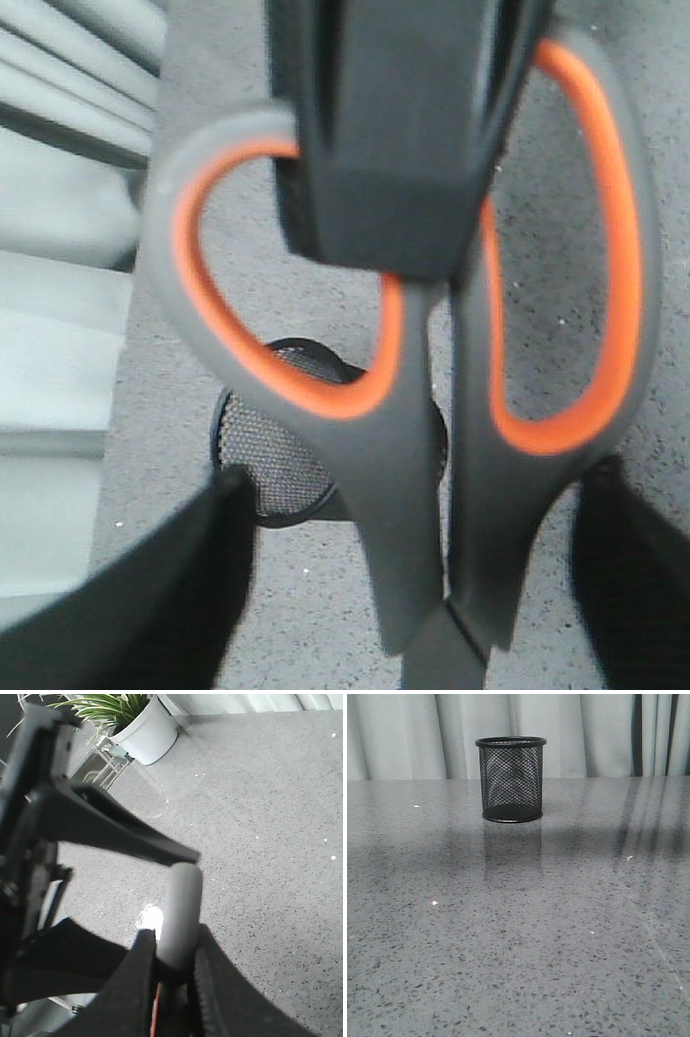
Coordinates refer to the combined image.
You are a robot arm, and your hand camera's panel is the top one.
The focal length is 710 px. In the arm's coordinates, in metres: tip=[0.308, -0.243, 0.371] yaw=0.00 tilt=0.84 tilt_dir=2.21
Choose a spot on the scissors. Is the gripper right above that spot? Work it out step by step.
Scissors: pixel (432, 433)
Spot straight below the gripper: (415, 518)
Offset right in the image ≈ 0.005 m
Offset up in the image ≈ 0.013 m
Image right, in the arm's axes = (cos(yaw), sin(yaw)) = (cos(0.00), sin(0.00)) = (1.000, 0.000)
Image up, in the arm's axes = (-sin(yaw), cos(yaw)) = (0.000, 1.000)
Move = offset right · image right + offset up · image up = 0.005 · (1.000, 0.000) + 0.013 · (0.000, 1.000) = (0.005, 0.013) m
Target = tip + move = (0.308, -0.243) + (0.005, 0.013) = (0.313, -0.230) m
Distance to move = √(0.005² + 0.013²) = 0.014 m
Lined up (within 0.02 m)? 0.014 < 0.02, so yes
